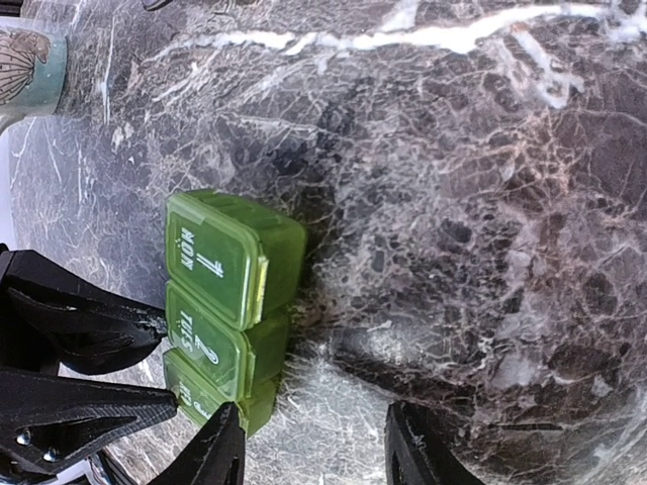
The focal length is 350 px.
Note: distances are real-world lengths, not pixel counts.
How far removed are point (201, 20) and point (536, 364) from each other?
0.162 metres

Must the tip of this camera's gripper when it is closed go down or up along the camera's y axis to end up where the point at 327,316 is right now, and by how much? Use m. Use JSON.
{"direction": "up", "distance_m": 0.030}

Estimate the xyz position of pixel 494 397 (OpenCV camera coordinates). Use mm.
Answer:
(48, 41, 77)

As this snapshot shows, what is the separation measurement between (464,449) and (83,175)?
256 millimetres

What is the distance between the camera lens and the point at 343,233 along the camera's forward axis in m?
0.096

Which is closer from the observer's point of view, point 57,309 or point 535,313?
point 535,313

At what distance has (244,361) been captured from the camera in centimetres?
9.1

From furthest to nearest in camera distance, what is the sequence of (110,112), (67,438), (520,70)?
(110,112)
(67,438)
(520,70)

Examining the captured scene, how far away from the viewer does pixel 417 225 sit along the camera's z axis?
84 mm

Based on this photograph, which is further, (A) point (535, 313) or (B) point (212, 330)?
(B) point (212, 330)

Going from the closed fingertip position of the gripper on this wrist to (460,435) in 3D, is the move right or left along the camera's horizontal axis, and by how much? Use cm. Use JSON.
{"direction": "right", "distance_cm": 4.2}

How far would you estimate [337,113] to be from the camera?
0.091 meters

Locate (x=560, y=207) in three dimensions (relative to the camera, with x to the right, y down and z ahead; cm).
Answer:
(5.5, -0.8, 6.3)

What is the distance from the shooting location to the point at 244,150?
0.111m

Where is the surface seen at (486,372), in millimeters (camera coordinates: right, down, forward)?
(45, 34, 78)

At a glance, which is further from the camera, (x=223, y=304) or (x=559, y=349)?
(x=223, y=304)

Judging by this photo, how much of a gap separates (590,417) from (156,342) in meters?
0.165

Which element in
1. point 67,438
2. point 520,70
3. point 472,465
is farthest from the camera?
point 67,438

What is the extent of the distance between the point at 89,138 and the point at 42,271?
0.110m

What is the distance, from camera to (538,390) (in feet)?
0.232

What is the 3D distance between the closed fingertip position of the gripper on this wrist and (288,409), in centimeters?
3.0

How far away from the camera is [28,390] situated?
0.082m

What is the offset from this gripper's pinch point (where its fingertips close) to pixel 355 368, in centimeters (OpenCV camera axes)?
(1.2, -1.4, 0.7)

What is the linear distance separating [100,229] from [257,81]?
151mm

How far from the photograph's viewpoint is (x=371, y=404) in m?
0.100

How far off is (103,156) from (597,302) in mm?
231

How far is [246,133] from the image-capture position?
11.0cm
